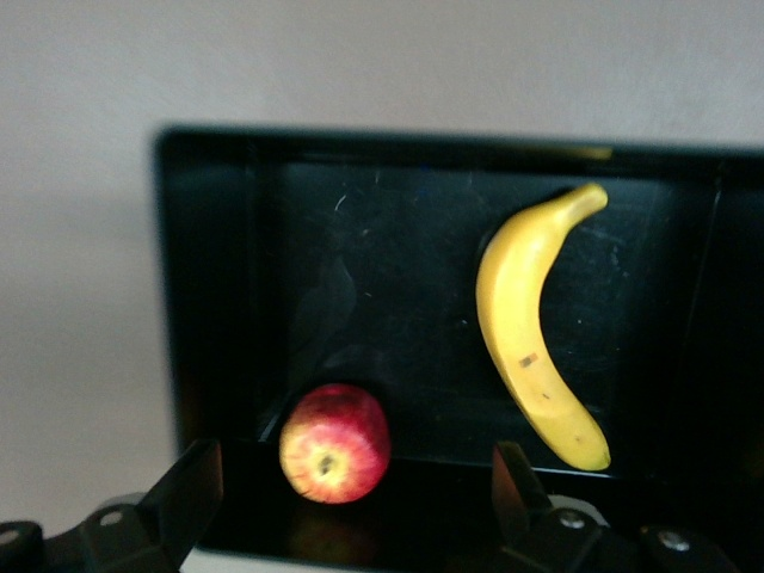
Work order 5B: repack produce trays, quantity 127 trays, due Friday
For a two-finger grasp, how wide is the apple @ <336, 443> in meters? Number only.
0.071
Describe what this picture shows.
A red and yellow apple and a yellow banana lie in a black tray on a pale surface, with dark gripper fingers visible at the bottom edge.
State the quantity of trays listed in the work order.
The work order lists 127 trays.
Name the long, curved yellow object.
It is a banana.
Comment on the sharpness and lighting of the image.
The image is somewhat soft and grainy, with dim lighting that leaves parts of the scene in deep shadow.
